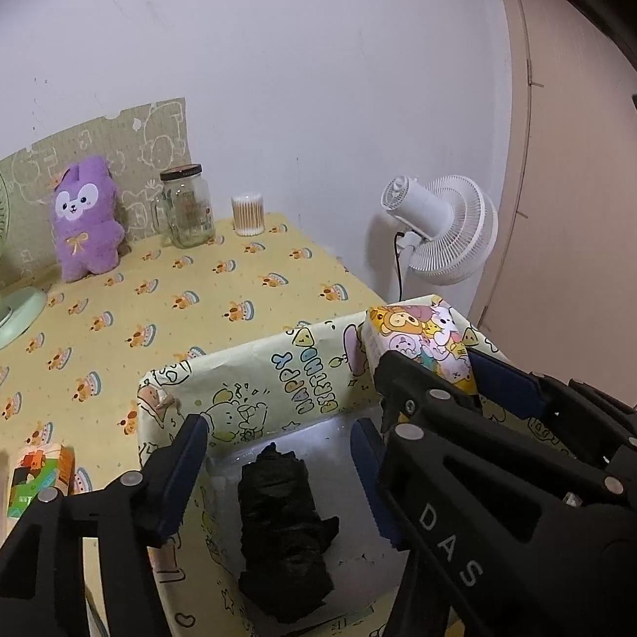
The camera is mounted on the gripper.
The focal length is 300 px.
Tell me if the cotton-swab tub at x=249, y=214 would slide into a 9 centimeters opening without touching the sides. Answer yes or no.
yes
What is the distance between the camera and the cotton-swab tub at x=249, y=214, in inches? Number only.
19.2
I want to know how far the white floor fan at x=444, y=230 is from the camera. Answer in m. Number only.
0.565
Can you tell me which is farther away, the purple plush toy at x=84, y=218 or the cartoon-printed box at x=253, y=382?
purple plush toy
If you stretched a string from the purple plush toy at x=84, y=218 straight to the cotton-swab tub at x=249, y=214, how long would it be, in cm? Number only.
28.6
